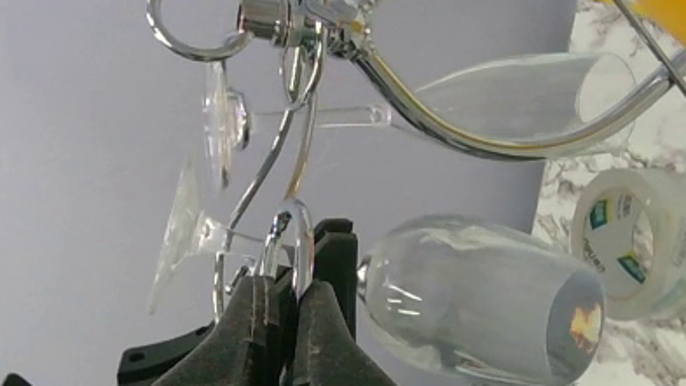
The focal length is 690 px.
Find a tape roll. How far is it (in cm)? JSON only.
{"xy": [650, 226], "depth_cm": 46.0}
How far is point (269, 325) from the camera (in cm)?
11.2
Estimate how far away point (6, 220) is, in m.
0.613
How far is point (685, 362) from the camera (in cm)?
48.2
